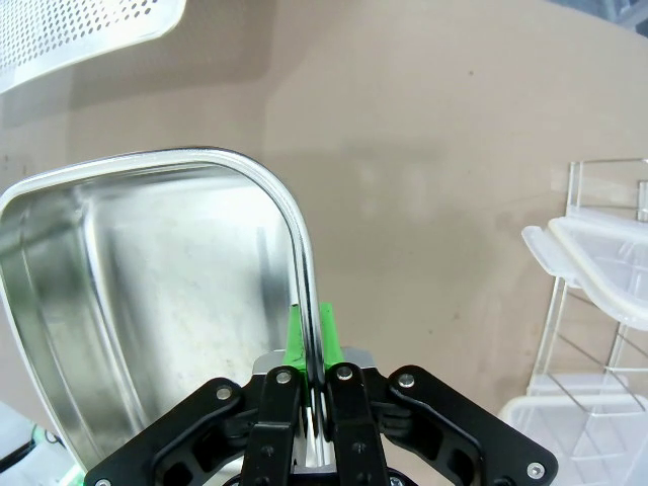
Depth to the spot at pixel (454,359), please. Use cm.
Estimated at 30.9cm.
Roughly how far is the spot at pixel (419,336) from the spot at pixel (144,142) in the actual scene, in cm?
Straight line: 32.1cm.
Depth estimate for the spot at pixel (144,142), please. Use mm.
About 327mm.
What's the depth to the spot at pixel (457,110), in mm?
Somewhere near 280mm.
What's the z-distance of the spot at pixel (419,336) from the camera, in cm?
Maybe 31.1cm.
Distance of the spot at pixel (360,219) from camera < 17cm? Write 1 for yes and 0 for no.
0
